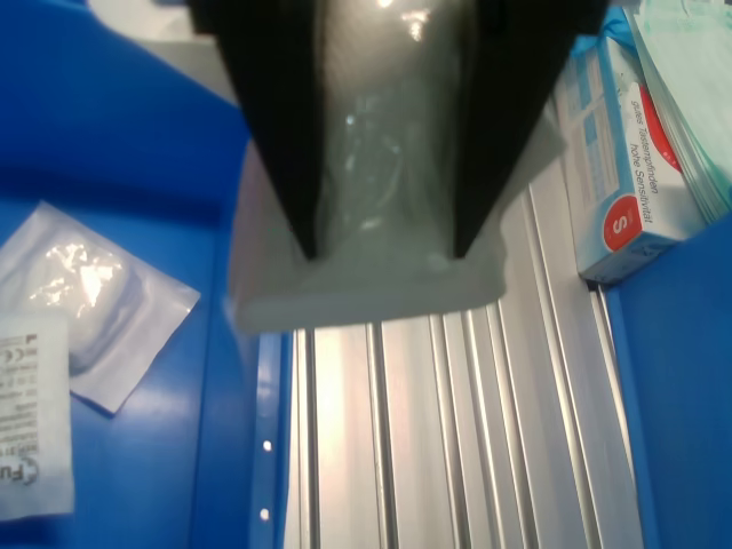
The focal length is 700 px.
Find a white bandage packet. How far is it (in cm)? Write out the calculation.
Location: (37, 474)
Edge pixels: (37, 313), (37, 515)
Apparent span = 515 - 313 = 202 px
Physical span ~ 7.9 cm
Depth = focal length * physical span / apparent span = 700 * 7.9 / 202 = 27.4 cm
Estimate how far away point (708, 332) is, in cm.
39.8
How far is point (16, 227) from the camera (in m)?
0.340
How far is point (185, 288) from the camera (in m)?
0.353
